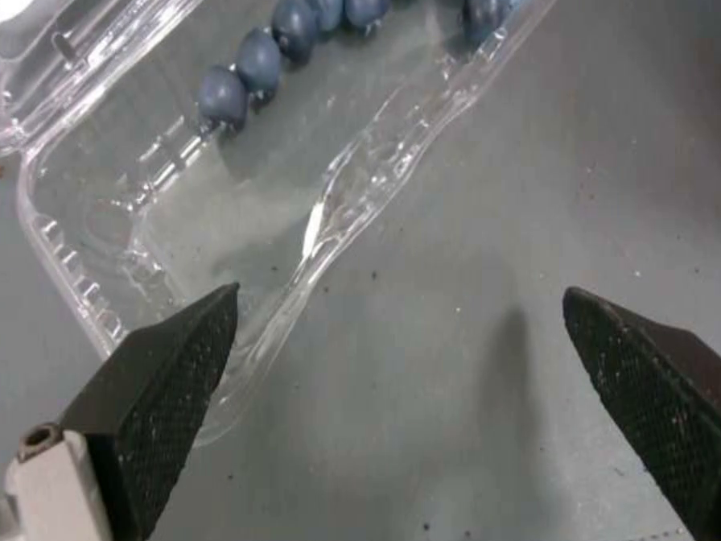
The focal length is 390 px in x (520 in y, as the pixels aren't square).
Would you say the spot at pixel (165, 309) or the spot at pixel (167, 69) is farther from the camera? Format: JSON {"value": "spot at pixel (167, 69)"}
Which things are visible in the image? Plastic container, round blue items, gripper fingers, grey surface.
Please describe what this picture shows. A clear plastic container holding several round, dark blue items rests on a grey surface, with two black gripper fingers visible at the sides.
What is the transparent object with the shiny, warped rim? It is a clear plastic container.
